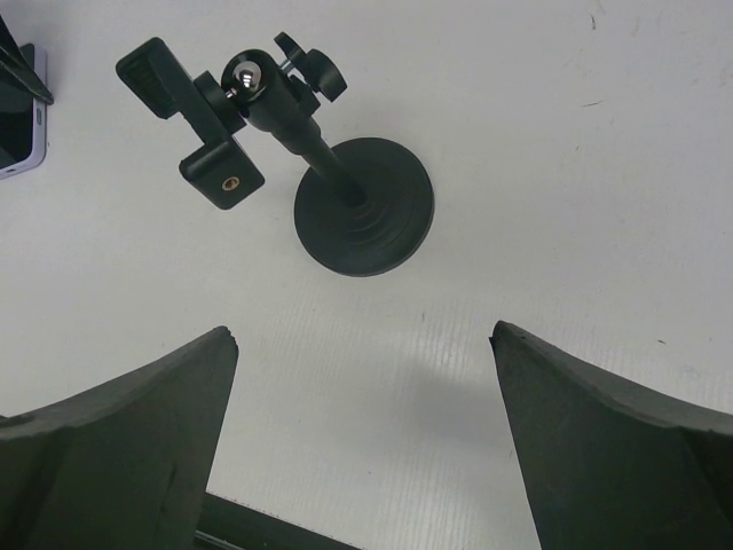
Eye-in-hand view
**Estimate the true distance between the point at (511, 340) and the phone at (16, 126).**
0.561 m

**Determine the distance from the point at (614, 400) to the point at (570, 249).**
0.250 m

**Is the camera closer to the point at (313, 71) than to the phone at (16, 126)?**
yes

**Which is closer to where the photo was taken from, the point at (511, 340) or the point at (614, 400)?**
the point at (614, 400)

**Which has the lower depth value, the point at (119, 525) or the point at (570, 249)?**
the point at (119, 525)

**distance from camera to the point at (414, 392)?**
0.320 m

